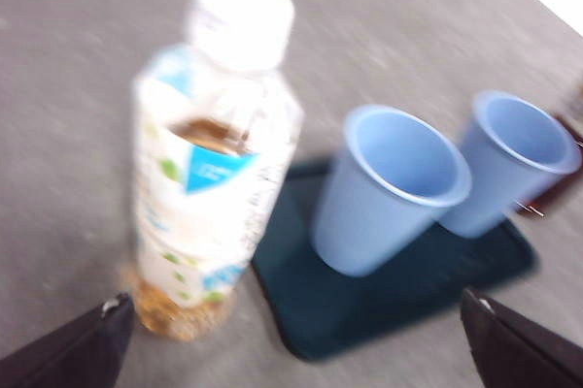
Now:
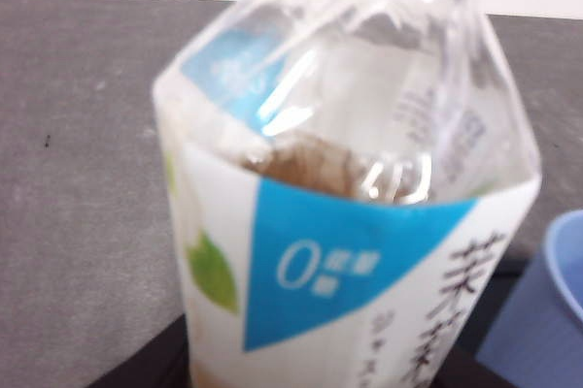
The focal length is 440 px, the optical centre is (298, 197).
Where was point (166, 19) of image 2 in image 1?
out of view
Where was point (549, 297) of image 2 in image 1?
[352, 169]
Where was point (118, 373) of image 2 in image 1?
on the gripper
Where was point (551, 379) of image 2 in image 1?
[359, 222]
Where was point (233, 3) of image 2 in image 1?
out of view
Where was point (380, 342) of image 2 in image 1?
moved
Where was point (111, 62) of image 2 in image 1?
out of view
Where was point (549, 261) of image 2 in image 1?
[351, 146]
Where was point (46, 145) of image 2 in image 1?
out of view
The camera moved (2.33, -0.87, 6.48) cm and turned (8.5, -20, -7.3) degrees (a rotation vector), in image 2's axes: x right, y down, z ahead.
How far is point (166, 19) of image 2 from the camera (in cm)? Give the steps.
In image 1: out of view, so can't triangulate
Estimated depth: about 50.8 cm
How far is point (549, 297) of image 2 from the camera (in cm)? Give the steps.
In image 1: (352, 169)
Lens distortion: small
Corrected for the turn = (352, 169) rotated by (-8.5, 20, 7.3) degrees = (522, 254)
Shift in y = 254 - 297 = -43 px
Pixels from centre = 254 - 197 = 57 px
Depth = (focal length * move down - pixels from centre * move ahead) / shift = (440 * (-0.87) - 57 * 6.48) / (-43) = (-382.8 - 369.36) / (-43) = -752.16 / (-43) = 17.5 cm
